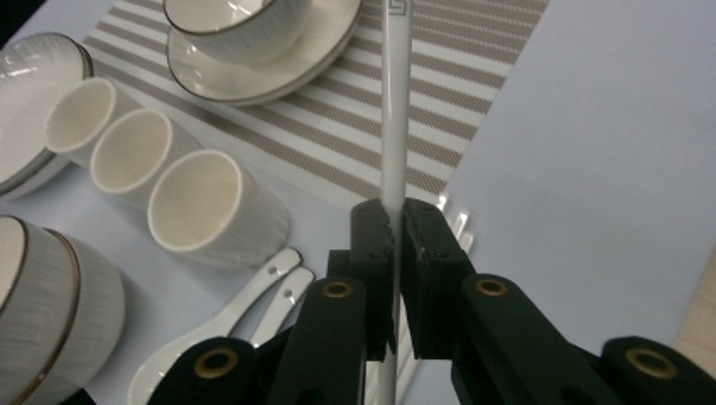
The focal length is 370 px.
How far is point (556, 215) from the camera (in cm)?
21.9
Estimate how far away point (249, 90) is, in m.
0.308
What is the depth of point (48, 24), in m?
0.455
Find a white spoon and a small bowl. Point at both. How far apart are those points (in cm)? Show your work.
White spoon: pixel (216, 326), depth: about 23.4 cm
Small bowl: pixel (242, 31), depth: about 24.7 cm
Difference in the image plane: about 19.6 cm
Depth difference = 24.7 - 23.4 = 1.3 cm
Straight-line distance = sqrt(difference in the image plane^2 + depth difference^2) = sqrt(19.6^2 + 1.3^2) = 19.6 cm
